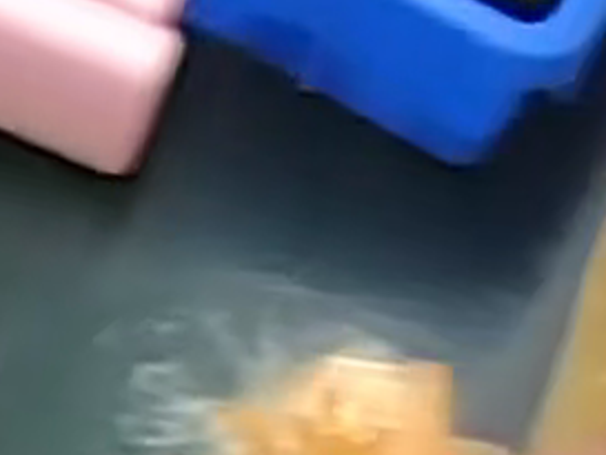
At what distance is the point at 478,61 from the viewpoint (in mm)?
456

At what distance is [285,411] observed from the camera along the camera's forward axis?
43.4 cm

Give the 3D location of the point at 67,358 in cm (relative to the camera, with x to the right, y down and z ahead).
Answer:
(-5.9, 3.3, 43.9)

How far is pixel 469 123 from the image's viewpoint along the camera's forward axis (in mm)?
478

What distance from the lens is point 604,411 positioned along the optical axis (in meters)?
0.458

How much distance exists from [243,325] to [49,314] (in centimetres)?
5.0

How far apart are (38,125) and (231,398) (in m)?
0.093

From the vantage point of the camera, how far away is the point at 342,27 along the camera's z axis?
475 mm

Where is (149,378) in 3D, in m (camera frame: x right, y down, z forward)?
(-0.038, 0.037, 0.437)

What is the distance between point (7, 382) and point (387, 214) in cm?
12.0

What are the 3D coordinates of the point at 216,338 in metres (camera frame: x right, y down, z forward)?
(-0.022, 0.028, 0.449)

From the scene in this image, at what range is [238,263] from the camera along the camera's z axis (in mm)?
466

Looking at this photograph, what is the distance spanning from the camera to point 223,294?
1.504ft

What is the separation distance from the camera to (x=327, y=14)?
18.67 inches

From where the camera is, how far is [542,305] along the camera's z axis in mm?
487
